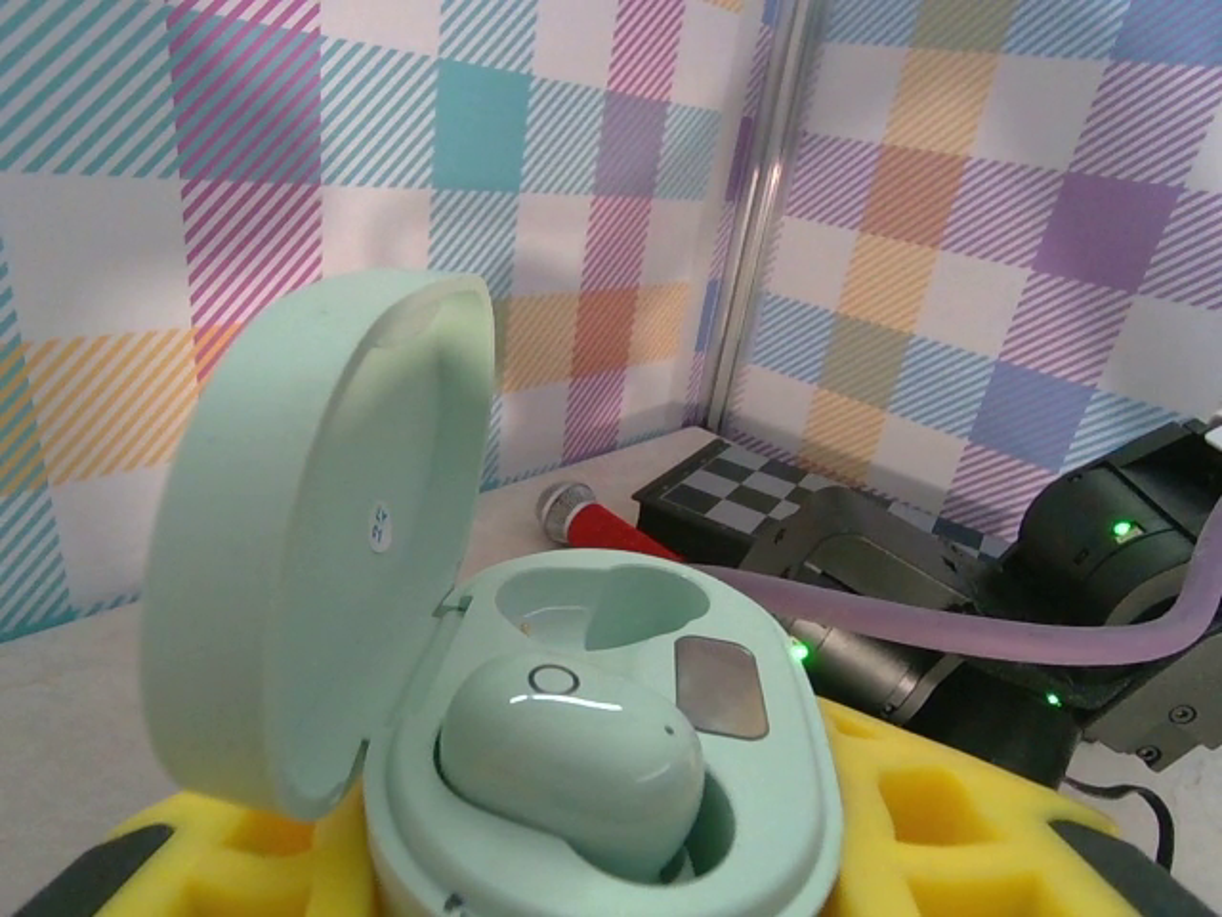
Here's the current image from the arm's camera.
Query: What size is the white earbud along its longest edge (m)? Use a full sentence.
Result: At full length, the white earbud measures close to 0.021 meters.
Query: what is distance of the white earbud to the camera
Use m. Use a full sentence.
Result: The camera is separated from the white earbud by 0.056 meters.
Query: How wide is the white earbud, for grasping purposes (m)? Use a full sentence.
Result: The real width of the white earbud is roughly 0.013 meters.
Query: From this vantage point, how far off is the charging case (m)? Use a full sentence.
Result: Measured from the camera, the charging case is 0.049 meters away.
